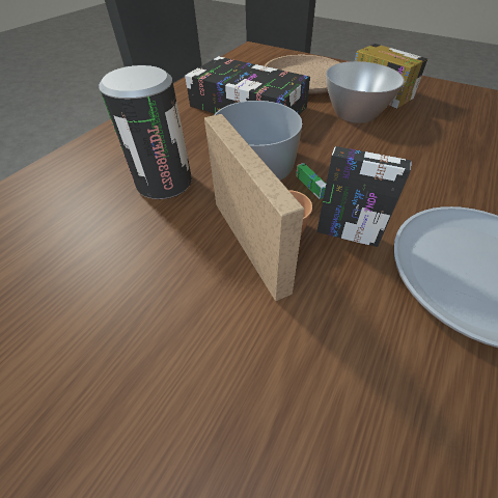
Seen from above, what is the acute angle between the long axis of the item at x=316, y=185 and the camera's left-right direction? 63 degrees.
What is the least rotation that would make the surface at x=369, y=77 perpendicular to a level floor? 21 degrees.
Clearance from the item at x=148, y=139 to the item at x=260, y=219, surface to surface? 43 millimeters.
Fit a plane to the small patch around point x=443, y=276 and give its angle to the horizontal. 0 degrees.
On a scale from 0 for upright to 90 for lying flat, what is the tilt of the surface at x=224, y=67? 90 degrees.
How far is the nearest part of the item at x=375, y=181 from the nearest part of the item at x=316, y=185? 39 millimeters.
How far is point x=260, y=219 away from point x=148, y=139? 153 millimeters.
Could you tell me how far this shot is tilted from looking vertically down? 41 degrees.
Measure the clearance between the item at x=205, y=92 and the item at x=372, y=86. 24 millimeters.
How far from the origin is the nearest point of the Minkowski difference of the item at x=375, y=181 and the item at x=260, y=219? 62 millimeters.
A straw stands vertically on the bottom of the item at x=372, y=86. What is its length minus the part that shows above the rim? 51 millimeters.
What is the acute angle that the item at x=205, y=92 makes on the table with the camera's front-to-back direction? 58 degrees.
